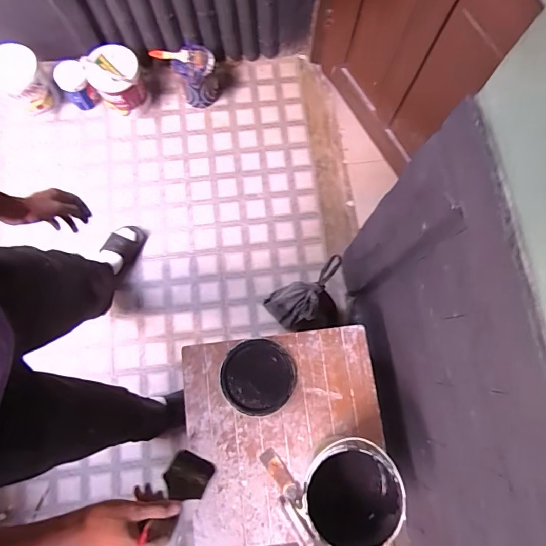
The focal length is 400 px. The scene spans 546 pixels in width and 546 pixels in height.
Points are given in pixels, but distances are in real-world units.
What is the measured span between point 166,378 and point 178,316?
0.719 ft

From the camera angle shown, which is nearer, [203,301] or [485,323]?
[485,323]

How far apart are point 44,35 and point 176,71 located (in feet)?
1.627

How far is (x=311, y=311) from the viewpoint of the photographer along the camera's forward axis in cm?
112.9

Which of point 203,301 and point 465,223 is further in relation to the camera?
point 203,301

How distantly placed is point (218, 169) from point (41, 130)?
704mm

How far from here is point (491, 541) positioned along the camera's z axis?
713 mm

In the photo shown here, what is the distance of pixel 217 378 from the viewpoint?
3.168ft

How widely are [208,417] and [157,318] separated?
0.604 m

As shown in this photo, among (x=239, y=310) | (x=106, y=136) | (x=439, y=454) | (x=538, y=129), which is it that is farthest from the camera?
(x=106, y=136)

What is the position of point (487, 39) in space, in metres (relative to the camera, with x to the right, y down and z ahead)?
(0.566, -0.616, 1.066)

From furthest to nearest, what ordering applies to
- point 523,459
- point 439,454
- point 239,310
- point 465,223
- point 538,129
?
1. point 239,310
2. point 439,454
3. point 465,223
4. point 523,459
5. point 538,129

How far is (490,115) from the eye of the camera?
576mm

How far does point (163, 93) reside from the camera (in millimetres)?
1646

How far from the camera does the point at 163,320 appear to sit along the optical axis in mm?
1463

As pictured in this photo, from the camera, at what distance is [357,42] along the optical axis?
1.533m

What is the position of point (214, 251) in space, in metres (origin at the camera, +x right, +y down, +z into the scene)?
(-0.220, -0.083, 1.530)

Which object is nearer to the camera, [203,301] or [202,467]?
[202,467]

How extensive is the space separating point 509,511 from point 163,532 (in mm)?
533

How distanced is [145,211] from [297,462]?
1.063m

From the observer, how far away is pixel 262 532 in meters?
0.900

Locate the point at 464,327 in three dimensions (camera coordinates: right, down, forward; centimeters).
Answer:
(34.1, 9.7, 71.9)

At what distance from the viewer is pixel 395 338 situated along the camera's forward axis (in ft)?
3.771
